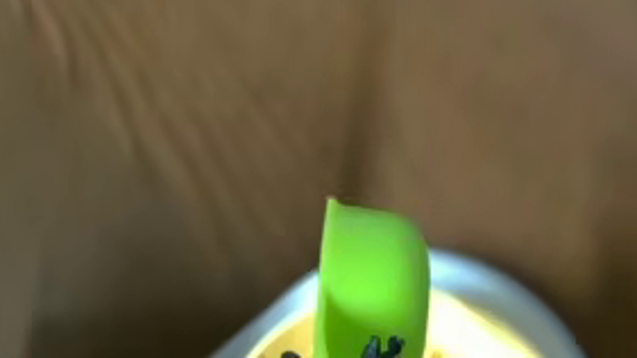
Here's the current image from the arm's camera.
Question: What is the depth value of the point at column 520, row 214? Use centimeters. Number only.
Answer: 33.3

Question: Under 49 cm from the camera, the point at column 613, row 143? Answer yes or no.
Answer: yes

Question: Determine whether the point at column 121, row 211 is located at a distance greater than 20 cm from the camera. Answer yes or no.
Answer: yes

Question: Now find how far the point at column 121, row 211 is from the point at column 361, row 130. Use centimeters. Number only.
Answer: 13.0

Question: Find the distance between the point at column 520, row 214 and the point at column 429, row 35. Use centimeters. Number only.
Answer: 10.7

Question: The point at column 429, row 35 — depth? Use centimeters. Number only.
Answer: 37.9

Question: Checking: how far is the point at column 406, row 78 from my camera right now? Use centimeters. Number only.
Answer: 37.3

Question: Does the point at column 361, row 130 fall at a range of less than 59 cm from the camera? Answer yes or no.
Answer: yes

